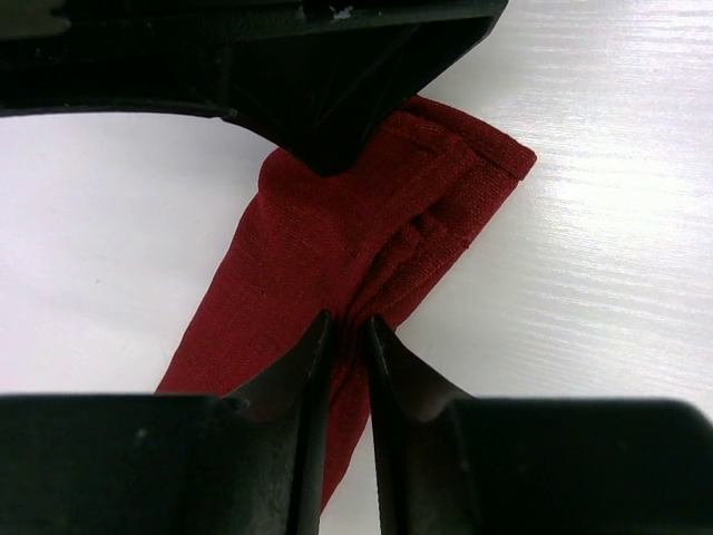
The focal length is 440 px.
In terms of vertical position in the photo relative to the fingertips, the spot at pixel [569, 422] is further down.
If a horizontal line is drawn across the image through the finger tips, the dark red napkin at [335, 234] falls above it.
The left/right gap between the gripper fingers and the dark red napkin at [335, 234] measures 4 millimetres left.
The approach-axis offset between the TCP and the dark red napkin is 28 millimetres.
